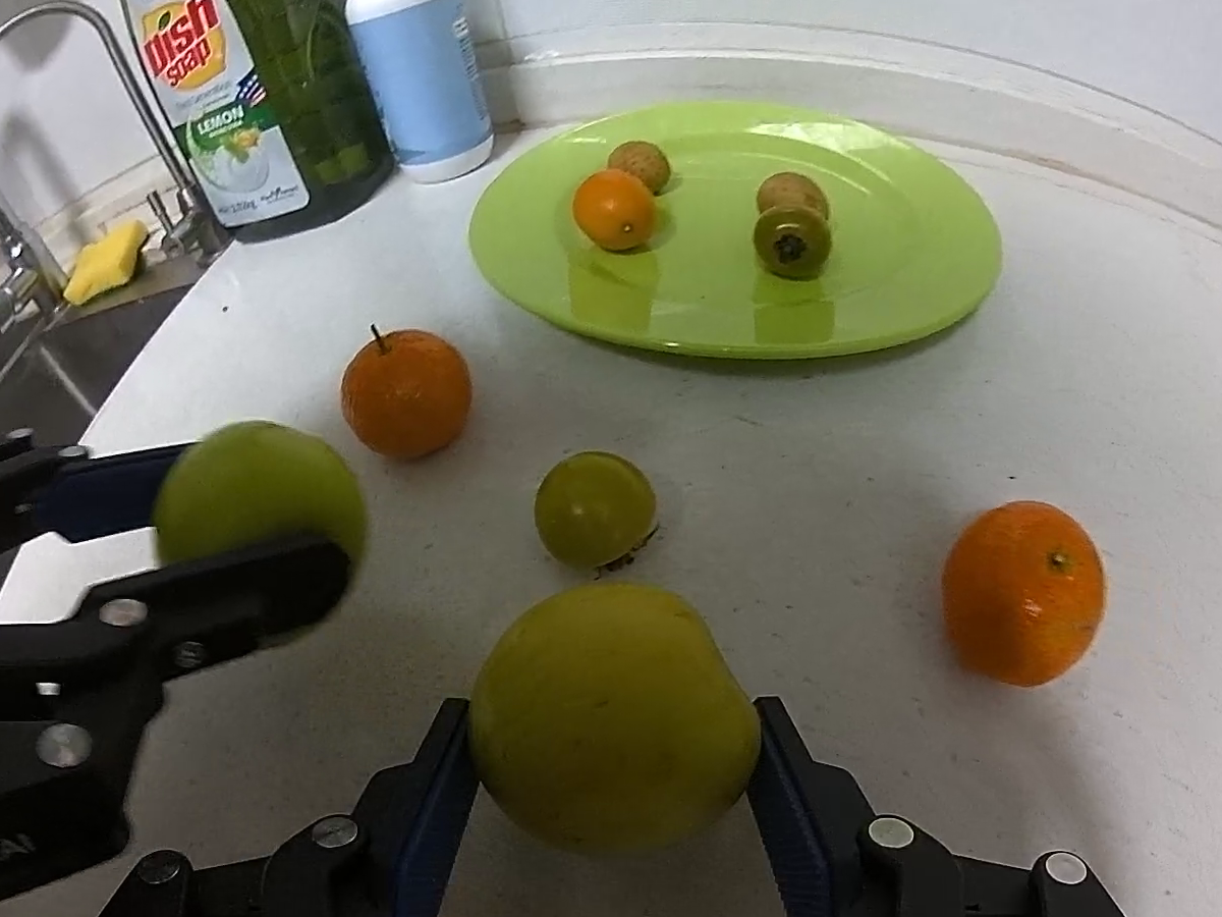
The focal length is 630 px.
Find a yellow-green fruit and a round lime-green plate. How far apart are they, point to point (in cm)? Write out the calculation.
Yellow-green fruit: at (615, 731), depth ≈ 8.9 cm
Round lime-green plate: at (915, 257), depth ≈ 20.5 cm
Difference across the image ≈ 18.1 cm
Depth difference = 20.5 - 8.9 = 11.6 cm
Straight-line distance = √(difference across the image² + depth difference²) = √(18.1² + 11.6²) = 21.5 cm
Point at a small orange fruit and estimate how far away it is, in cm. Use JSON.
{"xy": [1022, 579], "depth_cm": 11.2}
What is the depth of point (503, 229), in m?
0.234
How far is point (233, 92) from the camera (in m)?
0.220
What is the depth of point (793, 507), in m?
0.167
